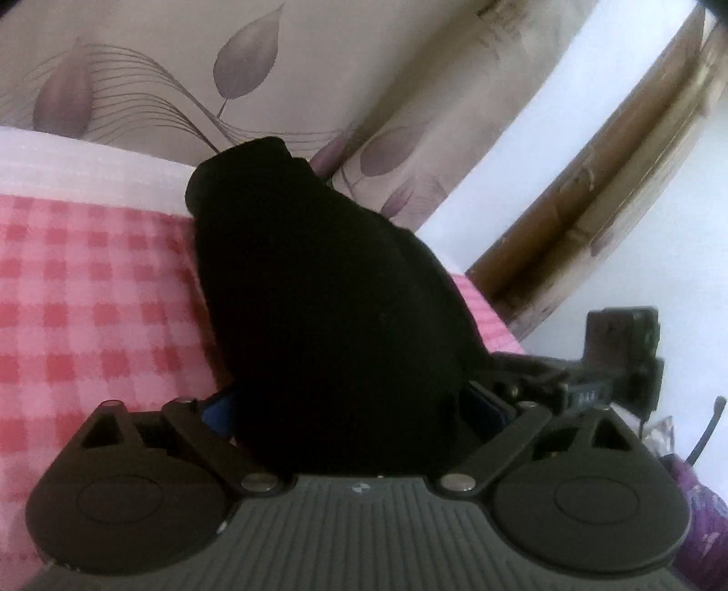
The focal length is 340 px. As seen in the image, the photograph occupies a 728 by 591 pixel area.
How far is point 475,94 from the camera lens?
1.094ft

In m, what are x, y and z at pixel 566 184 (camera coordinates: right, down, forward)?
(0.594, -0.337, 0.794)

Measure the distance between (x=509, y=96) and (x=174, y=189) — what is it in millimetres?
435

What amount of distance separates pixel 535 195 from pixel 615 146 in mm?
451

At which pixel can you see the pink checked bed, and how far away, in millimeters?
(91, 295), 116 millimeters

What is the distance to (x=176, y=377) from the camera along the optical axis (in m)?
0.13

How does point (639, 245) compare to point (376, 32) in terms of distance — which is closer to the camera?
point (376, 32)

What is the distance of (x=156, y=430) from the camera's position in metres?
0.08

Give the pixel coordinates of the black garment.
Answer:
(327, 318)

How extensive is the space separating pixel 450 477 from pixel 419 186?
0.46 m

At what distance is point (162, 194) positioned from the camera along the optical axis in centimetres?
19.6

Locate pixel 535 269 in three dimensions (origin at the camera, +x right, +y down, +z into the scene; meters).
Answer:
(0.664, -0.124, 1.149)

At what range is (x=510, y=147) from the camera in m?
0.52

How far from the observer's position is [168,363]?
0.13 metres

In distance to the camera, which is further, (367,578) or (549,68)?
(549,68)

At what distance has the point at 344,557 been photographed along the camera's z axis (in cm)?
4.1

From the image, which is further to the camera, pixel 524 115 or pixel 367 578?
pixel 524 115

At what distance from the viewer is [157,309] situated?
0.14 meters

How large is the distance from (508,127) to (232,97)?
44.5cm
